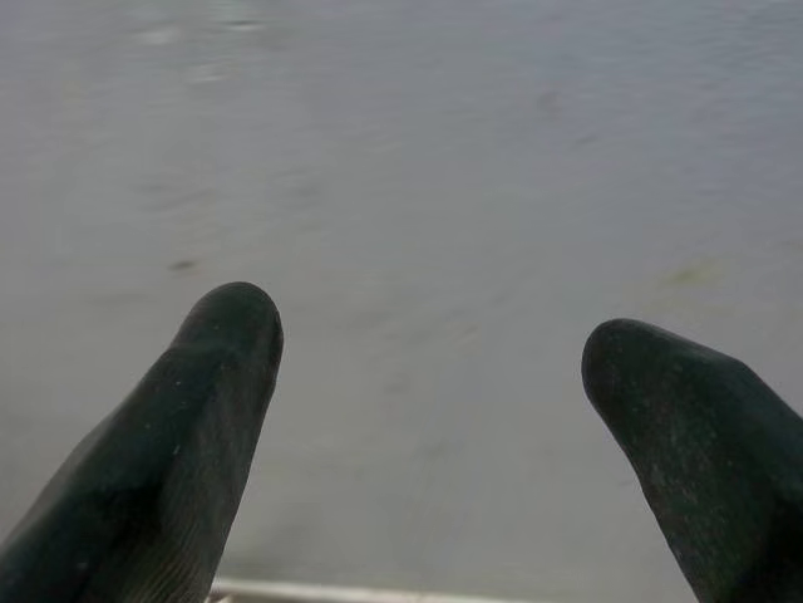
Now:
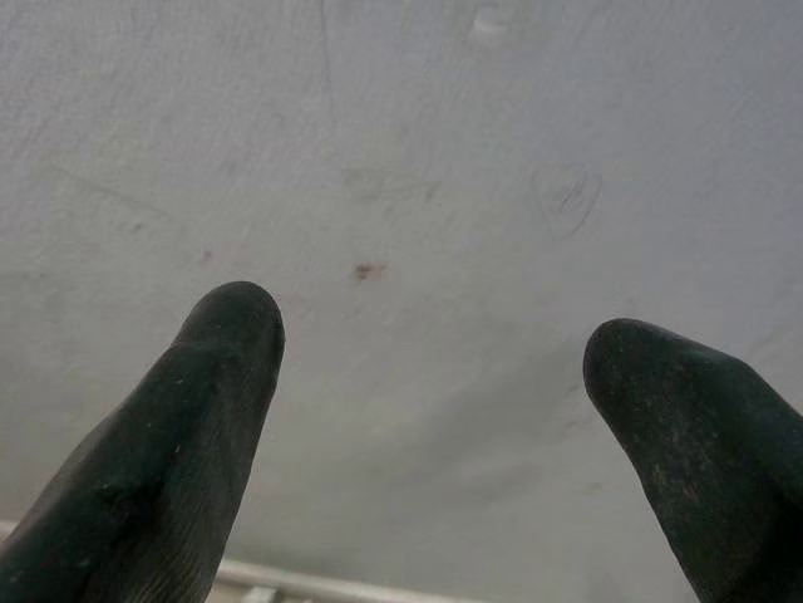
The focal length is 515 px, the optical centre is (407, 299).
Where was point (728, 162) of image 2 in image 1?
[407, 162]
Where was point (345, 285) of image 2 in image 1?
[177, 280]
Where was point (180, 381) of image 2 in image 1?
on the gripper
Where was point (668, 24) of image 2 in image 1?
[323, 71]
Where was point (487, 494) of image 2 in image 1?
[353, 462]
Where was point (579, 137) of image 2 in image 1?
[298, 152]
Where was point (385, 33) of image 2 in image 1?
[143, 90]
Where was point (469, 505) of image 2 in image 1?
[344, 475]
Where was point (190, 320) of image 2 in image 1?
on the gripper
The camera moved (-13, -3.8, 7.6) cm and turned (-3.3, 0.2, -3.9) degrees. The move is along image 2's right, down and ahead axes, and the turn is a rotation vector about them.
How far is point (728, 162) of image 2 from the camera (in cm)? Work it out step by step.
In image 1: (407, 162)
Lens distortion: small
Corrected for the turn = (407, 162) rotated by (3.3, -0.2, 3.9) degrees = (416, 130)
Parallax in x = 416 - 728 = -312 px
Pixels from centre = 416 - 407 = 9 px
Depth = (focal length · move right - pixels from centre · move ahead) / parallax = (515 · (-13) - 9 · 7.6) / (-312) = (-6695 - 68.4) / (-312) = -6763.4 / (-312) = 21.7 cm
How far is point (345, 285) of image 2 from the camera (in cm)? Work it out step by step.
In image 1: (177, 280)
Lens distortion: small
Corrected for the turn = (177, 280) rotated by (3.3, -0.2, 3.9) degrees = (177, 234)
Parallax in x = 177 - 345 = -168 px
Pixels from centre = 177 - 407 = -230 px
Depth = (focal length · move right - pixels from centre · move ahead) / parallax = (515 · (-13) - (-230) · 7.6) / (-168) = (-6695 - (-1748)) / (-168) = -4947 / (-168) = 29.4 cm
